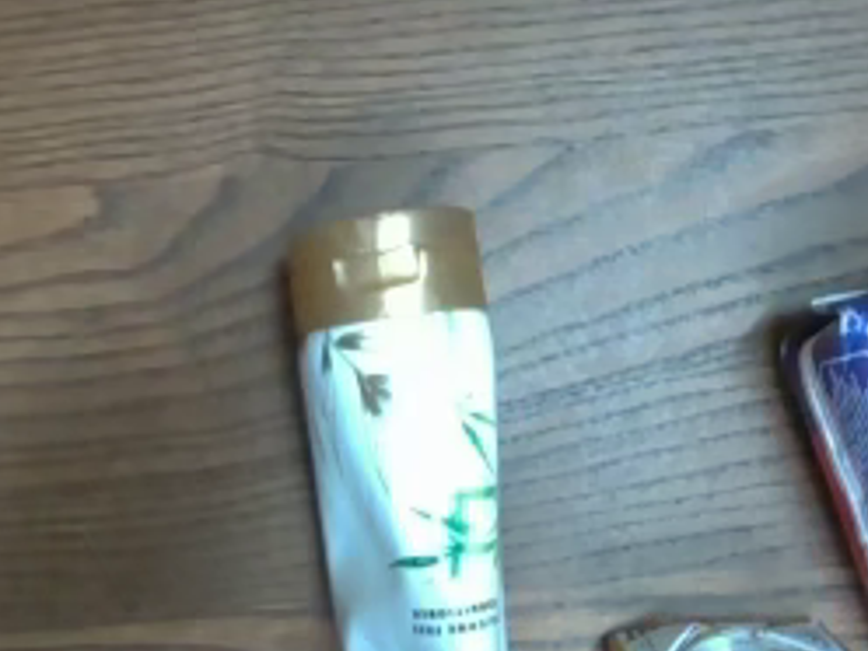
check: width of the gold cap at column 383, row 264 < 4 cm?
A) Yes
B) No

A)

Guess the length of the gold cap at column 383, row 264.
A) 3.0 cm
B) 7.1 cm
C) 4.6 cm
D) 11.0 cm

C)

